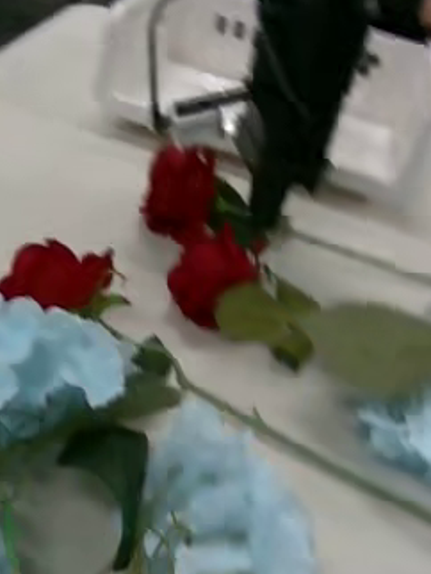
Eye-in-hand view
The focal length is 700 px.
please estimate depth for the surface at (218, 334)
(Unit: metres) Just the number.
0.563
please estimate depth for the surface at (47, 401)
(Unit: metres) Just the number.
0.354
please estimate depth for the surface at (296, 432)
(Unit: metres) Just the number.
0.492
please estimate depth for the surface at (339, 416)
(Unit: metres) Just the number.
0.516
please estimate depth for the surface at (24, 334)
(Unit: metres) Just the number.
0.332
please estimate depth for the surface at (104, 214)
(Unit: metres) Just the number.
0.674
